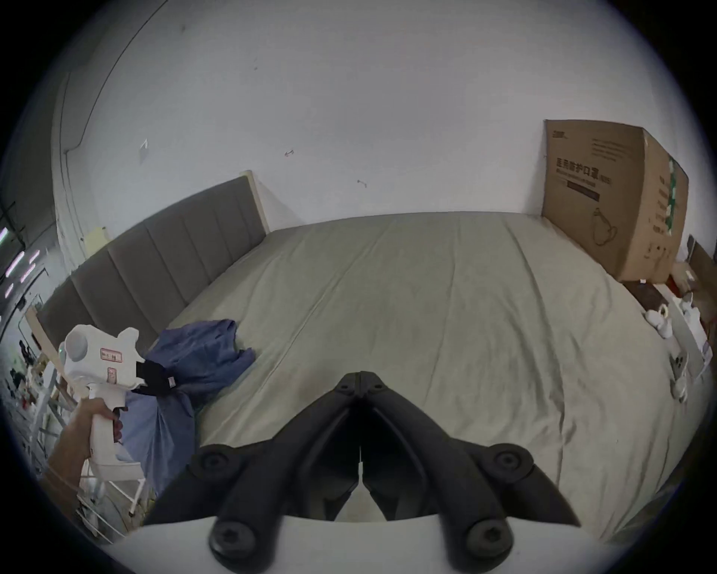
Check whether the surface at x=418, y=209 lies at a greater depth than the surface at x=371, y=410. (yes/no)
Yes.
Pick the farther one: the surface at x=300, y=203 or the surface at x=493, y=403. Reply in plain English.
The surface at x=300, y=203 is the more distant one.
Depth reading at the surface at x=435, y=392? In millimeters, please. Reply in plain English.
268 mm from the camera.
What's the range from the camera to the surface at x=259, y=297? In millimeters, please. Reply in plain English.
It's roughly 558 mm from the lens.
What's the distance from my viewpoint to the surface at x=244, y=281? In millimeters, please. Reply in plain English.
Roughly 667 mm.
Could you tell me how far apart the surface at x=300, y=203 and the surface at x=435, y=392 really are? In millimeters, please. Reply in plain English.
roughly 1054 mm
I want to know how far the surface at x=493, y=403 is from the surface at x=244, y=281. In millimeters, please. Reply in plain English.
Around 750 mm.
